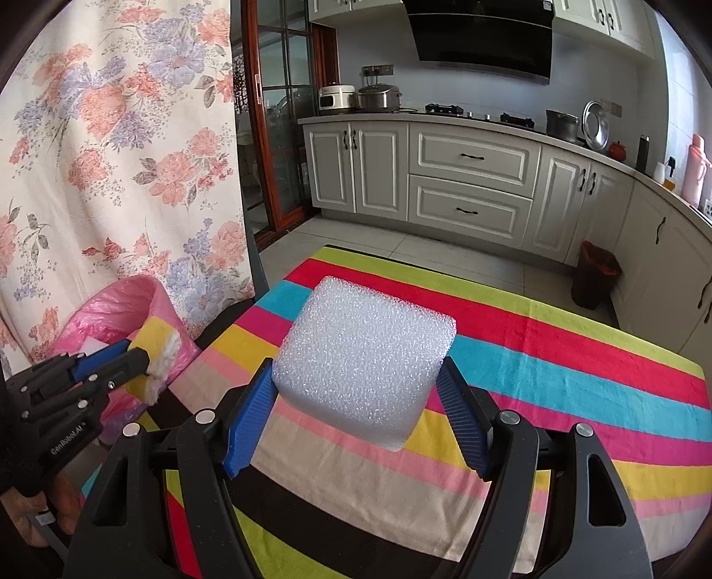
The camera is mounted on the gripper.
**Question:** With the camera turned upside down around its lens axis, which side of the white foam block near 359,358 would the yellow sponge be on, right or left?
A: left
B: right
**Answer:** B

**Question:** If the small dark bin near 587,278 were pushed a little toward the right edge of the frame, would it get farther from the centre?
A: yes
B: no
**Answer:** A

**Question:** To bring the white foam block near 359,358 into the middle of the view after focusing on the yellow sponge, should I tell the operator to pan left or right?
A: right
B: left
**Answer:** A

